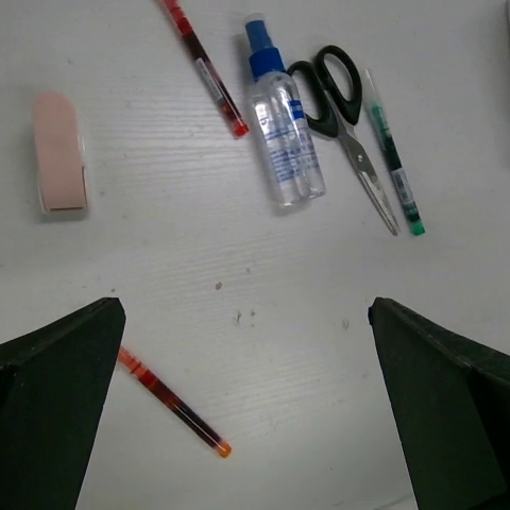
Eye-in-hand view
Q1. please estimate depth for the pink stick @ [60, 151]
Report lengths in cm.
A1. 22.7

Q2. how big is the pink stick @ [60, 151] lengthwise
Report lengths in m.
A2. 0.064

